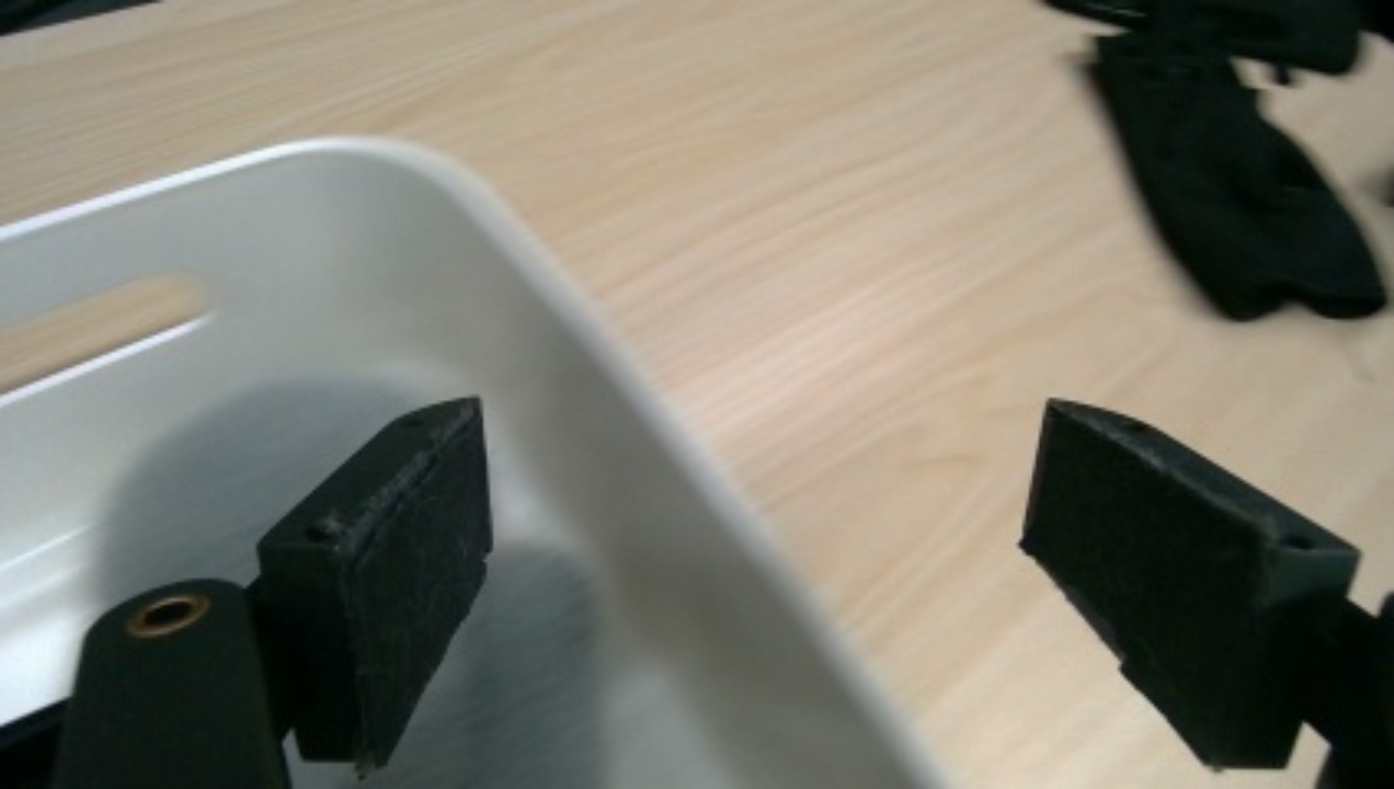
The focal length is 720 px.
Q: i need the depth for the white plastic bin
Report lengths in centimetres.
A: 21.4cm.
